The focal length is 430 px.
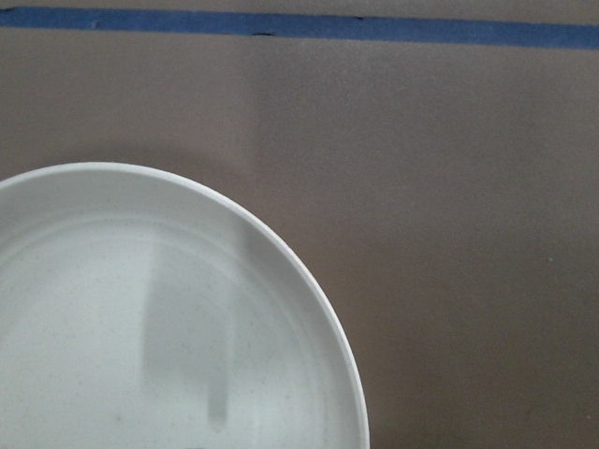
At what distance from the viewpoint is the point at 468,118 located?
0.577ft

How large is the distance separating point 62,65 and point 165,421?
0.160 metres

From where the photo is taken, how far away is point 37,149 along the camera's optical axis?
0.192 m

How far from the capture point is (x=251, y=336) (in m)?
0.172

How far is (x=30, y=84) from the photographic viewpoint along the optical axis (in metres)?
0.193

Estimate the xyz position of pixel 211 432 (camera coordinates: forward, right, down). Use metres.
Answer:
(0.173, -0.035, 0.084)

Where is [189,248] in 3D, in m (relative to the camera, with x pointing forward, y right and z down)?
(0.174, -0.045, 0.010)

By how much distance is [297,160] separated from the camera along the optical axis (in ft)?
0.596

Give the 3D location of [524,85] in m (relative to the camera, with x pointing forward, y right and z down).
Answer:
(0.174, 0.090, -0.056)

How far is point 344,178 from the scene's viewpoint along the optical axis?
0.180 metres

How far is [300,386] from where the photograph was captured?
6.51 inches

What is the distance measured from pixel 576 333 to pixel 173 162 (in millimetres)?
178

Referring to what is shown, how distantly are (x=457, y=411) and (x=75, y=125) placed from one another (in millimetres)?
201

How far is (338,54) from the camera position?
18.1 centimetres

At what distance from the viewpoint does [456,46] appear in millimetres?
177

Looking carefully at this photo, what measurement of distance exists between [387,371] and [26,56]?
209 mm

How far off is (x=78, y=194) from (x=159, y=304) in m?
0.054

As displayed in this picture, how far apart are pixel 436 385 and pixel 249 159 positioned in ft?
0.395
